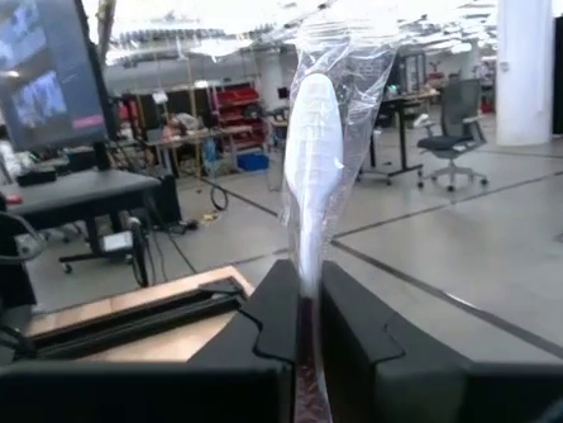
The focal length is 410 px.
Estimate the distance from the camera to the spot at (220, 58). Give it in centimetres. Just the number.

537.3

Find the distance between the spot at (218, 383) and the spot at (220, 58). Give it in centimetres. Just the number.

576.8

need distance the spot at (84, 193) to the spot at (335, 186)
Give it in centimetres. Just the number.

100.1

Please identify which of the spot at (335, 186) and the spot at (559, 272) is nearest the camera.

spot at (335, 186)

